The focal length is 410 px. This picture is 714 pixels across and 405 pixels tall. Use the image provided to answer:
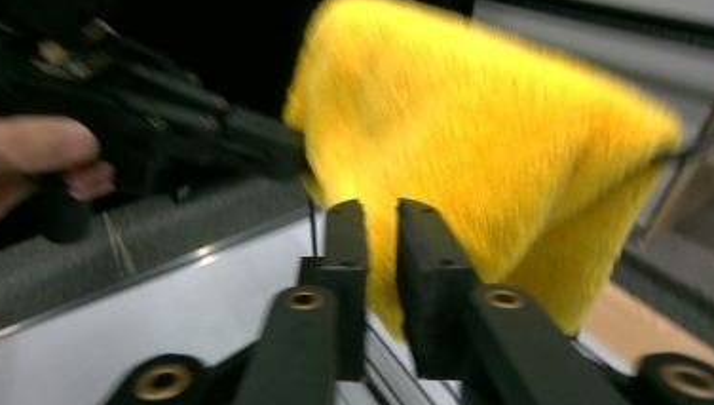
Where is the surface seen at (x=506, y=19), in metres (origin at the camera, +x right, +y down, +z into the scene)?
(0.516, -0.632, 1.449)

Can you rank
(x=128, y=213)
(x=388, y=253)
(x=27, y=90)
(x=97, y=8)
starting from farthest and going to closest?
(x=128, y=213) > (x=97, y=8) > (x=27, y=90) > (x=388, y=253)

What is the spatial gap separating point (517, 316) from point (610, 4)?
43.02 inches

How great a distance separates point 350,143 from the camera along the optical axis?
0.567 ft

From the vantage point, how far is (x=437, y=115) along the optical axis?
14.7 centimetres

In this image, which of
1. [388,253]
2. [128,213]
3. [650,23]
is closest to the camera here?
[388,253]

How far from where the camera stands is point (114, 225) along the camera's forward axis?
1.405 meters

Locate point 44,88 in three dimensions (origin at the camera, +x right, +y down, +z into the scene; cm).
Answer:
(-12.0, -4.4, 15.3)

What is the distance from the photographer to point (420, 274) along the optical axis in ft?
0.260

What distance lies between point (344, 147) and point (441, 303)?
10.8 cm

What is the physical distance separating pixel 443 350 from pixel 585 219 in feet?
0.249

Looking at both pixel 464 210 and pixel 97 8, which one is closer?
pixel 464 210

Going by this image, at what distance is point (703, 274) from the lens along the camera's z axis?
1.262 metres

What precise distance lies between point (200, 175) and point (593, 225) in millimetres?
1539

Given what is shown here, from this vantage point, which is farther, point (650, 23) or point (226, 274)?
point (650, 23)

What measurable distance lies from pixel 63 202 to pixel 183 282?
24.0 cm

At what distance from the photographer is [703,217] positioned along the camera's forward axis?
4.821 feet

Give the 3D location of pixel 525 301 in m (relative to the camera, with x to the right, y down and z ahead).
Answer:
(0.027, 0.016, 0.068)

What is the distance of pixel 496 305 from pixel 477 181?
6.5 centimetres

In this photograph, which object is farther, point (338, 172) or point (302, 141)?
point (302, 141)

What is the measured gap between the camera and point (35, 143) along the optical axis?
154 mm

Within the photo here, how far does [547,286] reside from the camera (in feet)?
0.482

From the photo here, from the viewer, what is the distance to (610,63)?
1.230 m
